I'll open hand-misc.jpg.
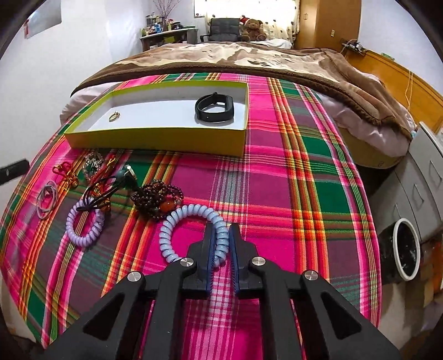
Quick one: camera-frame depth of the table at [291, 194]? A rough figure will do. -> About 15 cm.
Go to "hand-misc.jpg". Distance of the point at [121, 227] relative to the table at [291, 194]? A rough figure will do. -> Approximately 15 cm.
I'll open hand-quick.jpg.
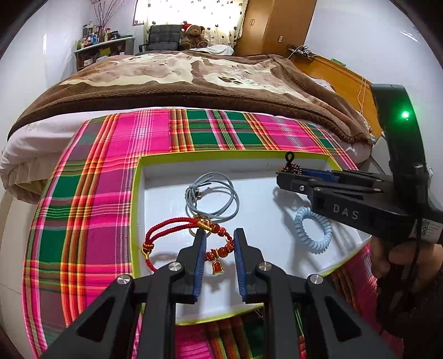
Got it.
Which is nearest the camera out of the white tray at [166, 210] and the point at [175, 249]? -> The point at [175, 249] is the nearer one.
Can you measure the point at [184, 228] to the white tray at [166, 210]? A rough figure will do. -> They're about 4 cm apart.
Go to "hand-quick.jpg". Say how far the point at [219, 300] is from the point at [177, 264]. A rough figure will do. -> Somewhere around 7 cm.
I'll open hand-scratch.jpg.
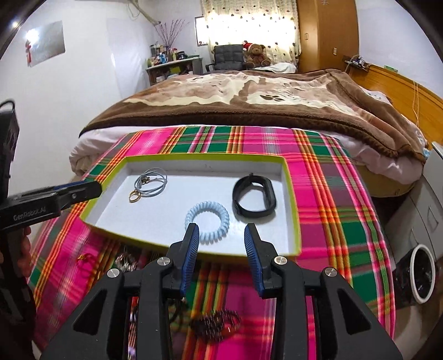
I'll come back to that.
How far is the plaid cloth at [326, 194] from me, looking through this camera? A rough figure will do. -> The plaid cloth at [326, 194] sits about 21 cm away.
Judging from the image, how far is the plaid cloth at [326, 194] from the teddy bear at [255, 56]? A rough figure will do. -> Just about 242 cm.
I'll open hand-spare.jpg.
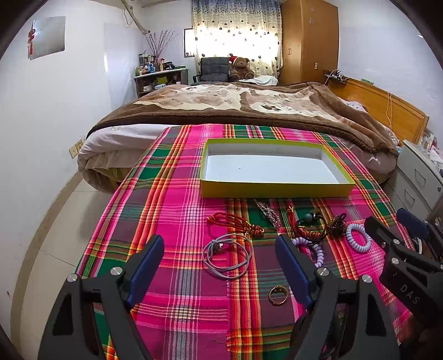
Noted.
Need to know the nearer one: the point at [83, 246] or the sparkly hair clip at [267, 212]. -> The sparkly hair clip at [267, 212].
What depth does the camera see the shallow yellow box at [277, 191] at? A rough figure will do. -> Roughly 25 cm.
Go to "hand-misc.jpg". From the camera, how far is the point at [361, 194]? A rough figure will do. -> It's roughly 14 cm from the lens.
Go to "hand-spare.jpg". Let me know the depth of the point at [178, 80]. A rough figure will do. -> Estimated at 206 cm.
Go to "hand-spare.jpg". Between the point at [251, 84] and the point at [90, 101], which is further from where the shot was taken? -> The point at [251, 84] is farther.
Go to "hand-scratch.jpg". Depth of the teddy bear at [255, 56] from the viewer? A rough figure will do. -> 181 cm or so.
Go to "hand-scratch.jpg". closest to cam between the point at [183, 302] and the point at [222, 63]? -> The point at [183, 302] is nearer.
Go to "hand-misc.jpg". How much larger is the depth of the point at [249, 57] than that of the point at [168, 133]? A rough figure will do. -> My estimate is 66 cm.
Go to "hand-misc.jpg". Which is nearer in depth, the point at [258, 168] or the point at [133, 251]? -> The point at [133, 251] is nearer.
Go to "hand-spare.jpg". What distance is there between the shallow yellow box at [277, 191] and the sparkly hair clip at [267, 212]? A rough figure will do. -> It's about 4 cm.
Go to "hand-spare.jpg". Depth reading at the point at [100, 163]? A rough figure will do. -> It's 60 cm away.
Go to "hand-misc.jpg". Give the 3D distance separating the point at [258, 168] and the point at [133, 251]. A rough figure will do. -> That's roughly 14 cm.
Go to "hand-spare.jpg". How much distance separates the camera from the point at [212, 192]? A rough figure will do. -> Around 25 cm.
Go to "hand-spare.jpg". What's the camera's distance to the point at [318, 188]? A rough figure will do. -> About 24 cm.
